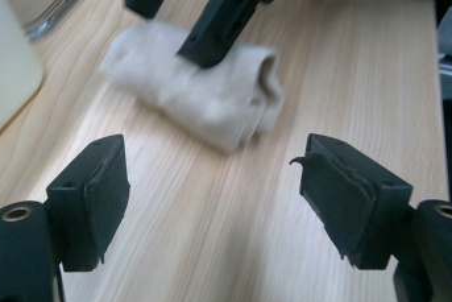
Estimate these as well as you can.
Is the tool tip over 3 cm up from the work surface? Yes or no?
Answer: Yes
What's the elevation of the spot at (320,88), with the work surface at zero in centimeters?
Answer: Approximately 0.0 cm
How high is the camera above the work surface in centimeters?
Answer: Approximately 14.2 cm
